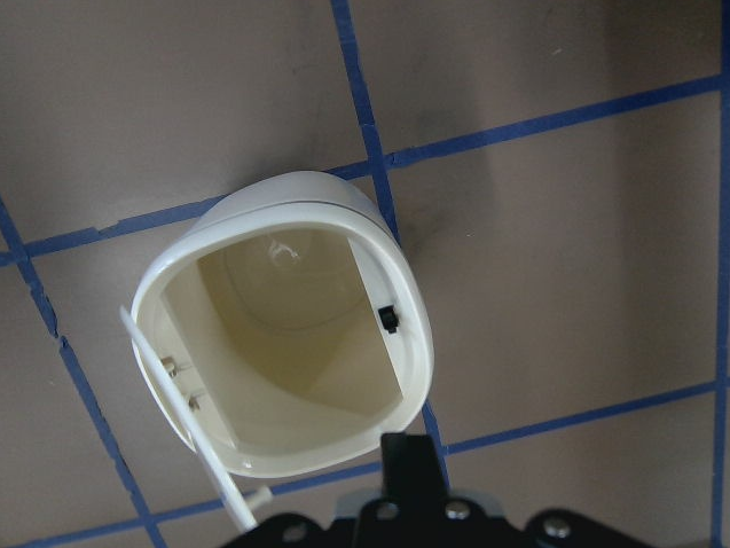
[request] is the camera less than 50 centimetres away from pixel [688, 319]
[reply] yes
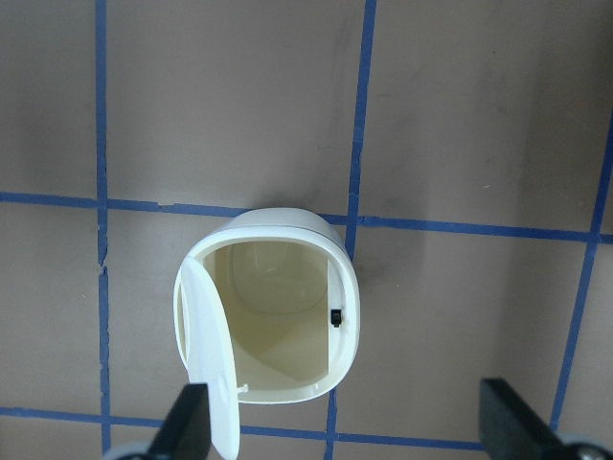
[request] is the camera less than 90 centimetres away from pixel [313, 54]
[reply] yes
